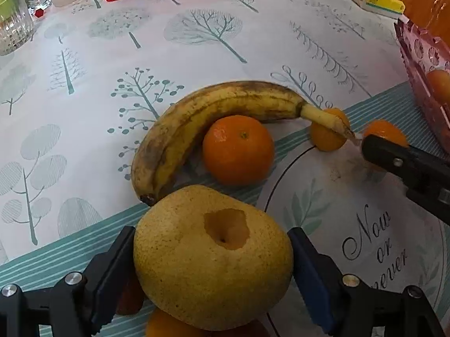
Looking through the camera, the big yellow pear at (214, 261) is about 80 mm away.
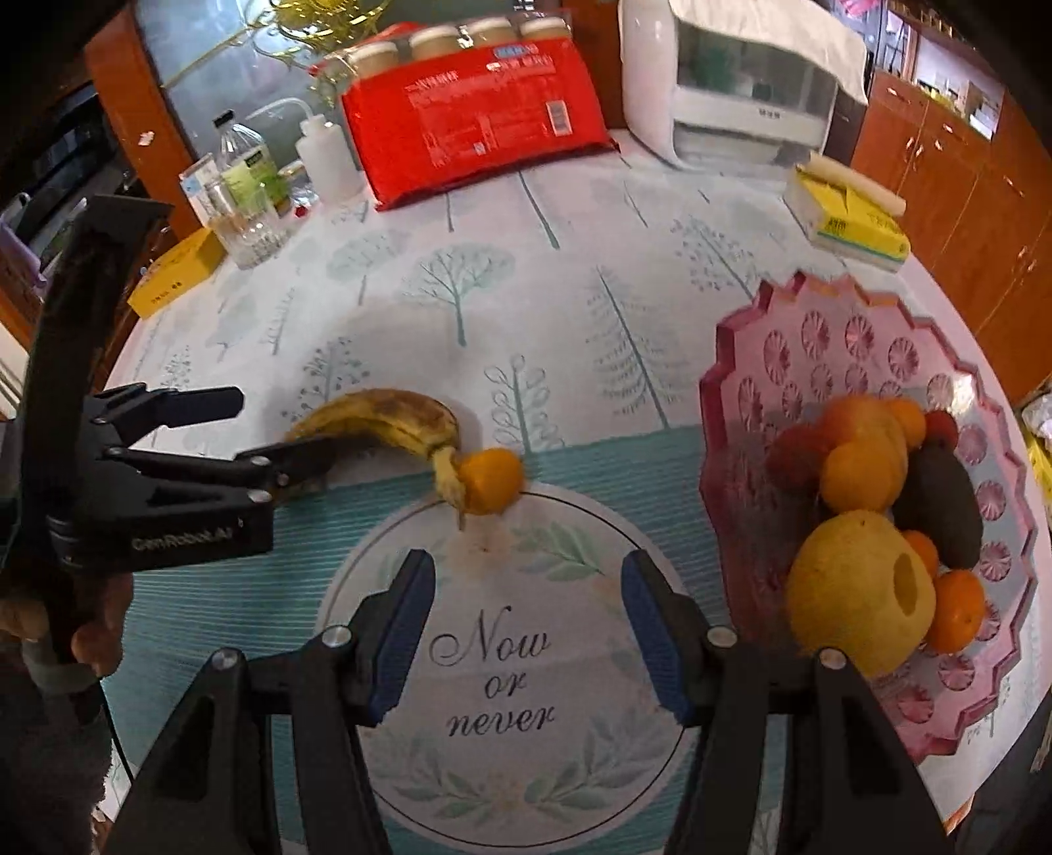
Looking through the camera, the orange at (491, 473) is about 186 mm away.
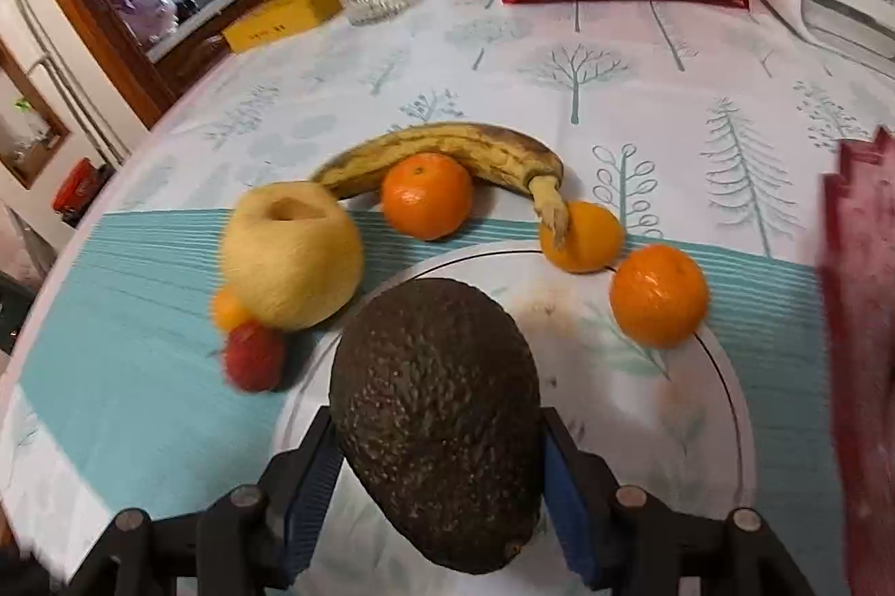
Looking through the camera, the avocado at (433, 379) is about 90 mm away.
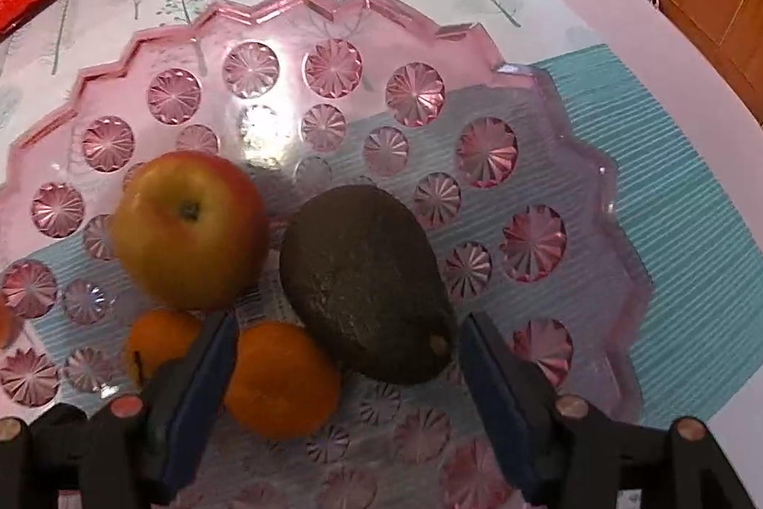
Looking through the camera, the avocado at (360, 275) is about 138 mm away.
